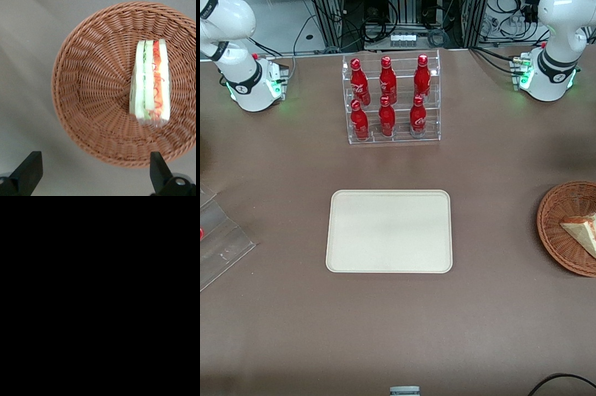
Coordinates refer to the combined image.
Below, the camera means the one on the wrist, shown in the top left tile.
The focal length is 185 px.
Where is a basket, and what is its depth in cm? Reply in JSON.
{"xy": [86, 83], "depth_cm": 36.6}
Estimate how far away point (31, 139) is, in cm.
41.6
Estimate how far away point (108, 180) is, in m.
0.423
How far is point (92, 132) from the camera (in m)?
0.374
